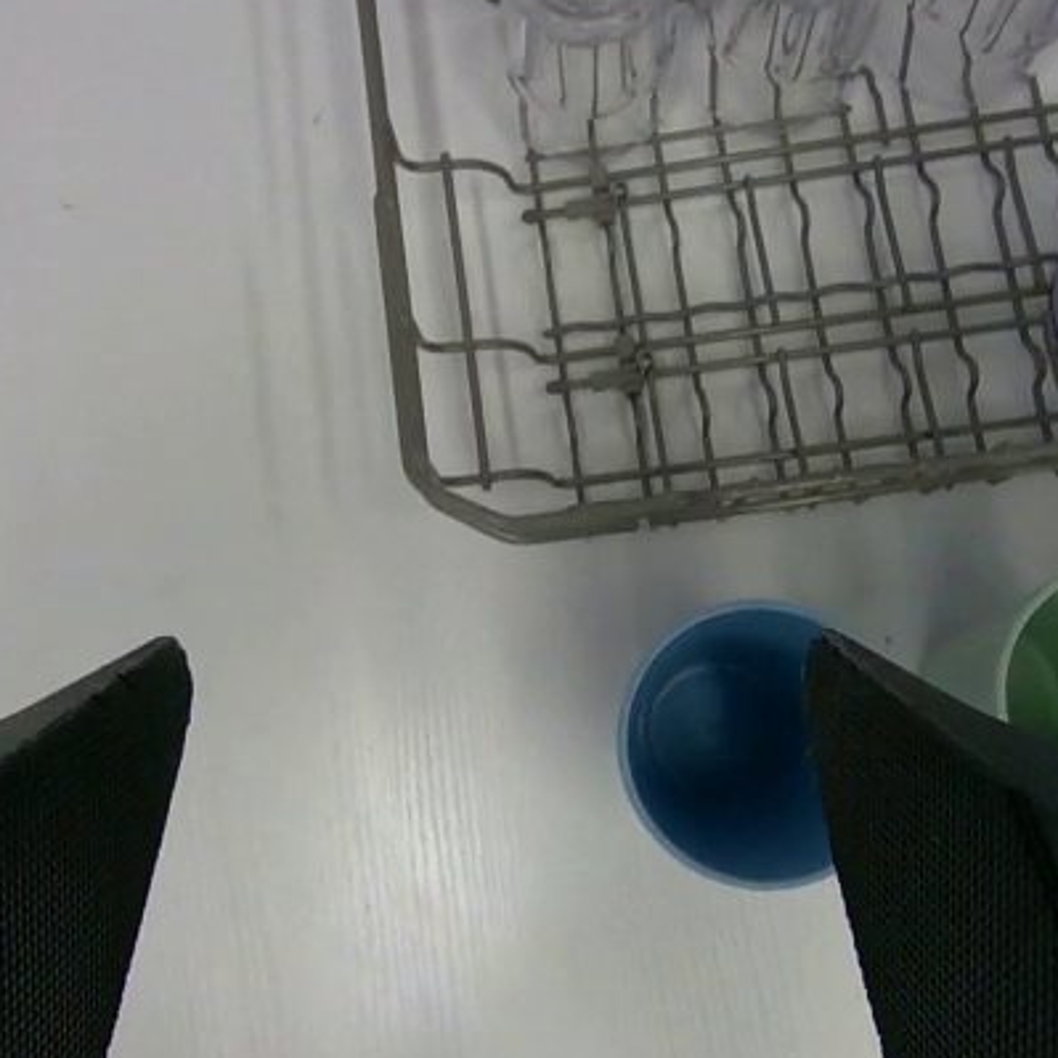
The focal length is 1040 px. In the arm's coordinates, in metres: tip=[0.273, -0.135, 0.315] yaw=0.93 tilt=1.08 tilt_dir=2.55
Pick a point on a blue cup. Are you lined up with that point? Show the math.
Blue cup: at (714, 754)
Going straight down, the gripper lands at: (549, 710)
Gap right in the image ≈ 0.070 m
Gap up in the image ≈ -0.019 m
Image right, in the arm's axes = (cos(yaw), sin(yaw)) = (cos(0.93), sin(0.93)) = (0.598, 0.802)
Image up, in the arm's axes = (-sin(yaw), cos(yaw)) = (-0.802, 0.598)
Move = gap right × image right + gap up × image up = 0.070 × (0.598, 0.802) + (-0.019) × (-0.802, 0.598) = (0.057, 0.045) m
New position = tip + move = (0.273, -0.135) + (0.057, 0.045) = (0.330, -0.090) m
Distance to move = √(0.057² + 0.045²) = 0.073 m
Lined up (within 0.02 m)? 0.073 ≥ 0.02, so no
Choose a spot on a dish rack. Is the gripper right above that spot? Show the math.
Dish rack: at (704, 322)
Going straight down, the gripper lands at: (549, 710)
Gap right in the image ≈ 0.071 m
Gap up in the image ≈ 0.170 m
Image right, in the arm's axes = (cos(yaw), sin(yaw)) = (cos(0.93), sin(0.93)) = (0.598, 0.802)
Image up, in the arm's axes = (-sin(yaw), cos(yaw)) = (-0.802, 0.598)
Move = gap right × image right + gap up × image up = 0.071 × (0.598, 0.802) + 0.170 × (-0.802, 0.598) = (-0.094, 0.159) m
New position = tip + move = (0.273, -0.135) + (-0.094, 0.159) = (0.179, 0.024) m
Distance to move = √((-0.094)² + 0.159²) = 0.185 m
Lined up (within 0.02 m)? 0.185 ≥ 0.02, so no
